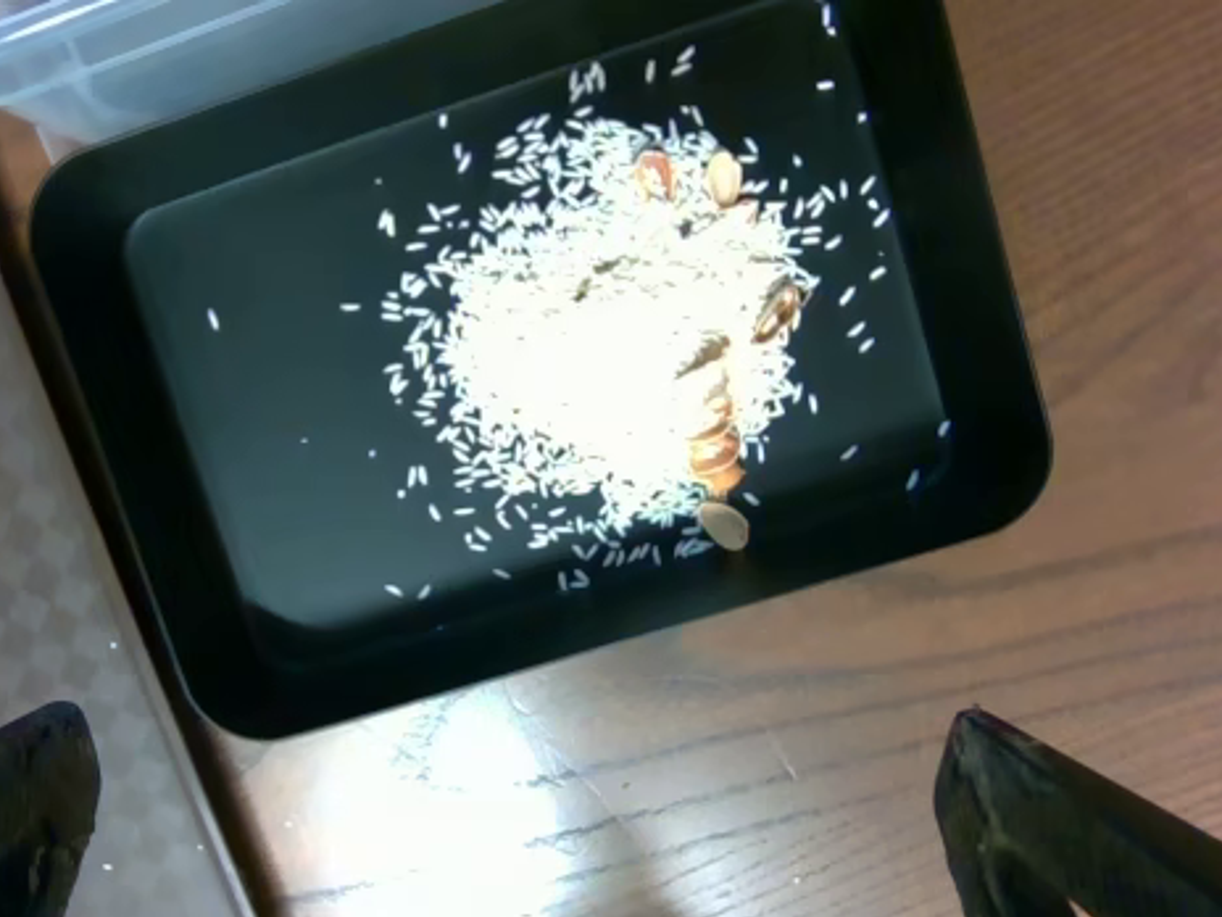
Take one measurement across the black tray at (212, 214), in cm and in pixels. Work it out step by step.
Physical size ≈ 27.5 cm
Edge pixels: (102, 454), (985, 199)
Apparent size = √((985 − 102)² + (454 − 199)²) = 919 px
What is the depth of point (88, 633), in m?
0.306
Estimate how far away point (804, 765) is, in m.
0.305
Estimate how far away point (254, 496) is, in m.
0.298
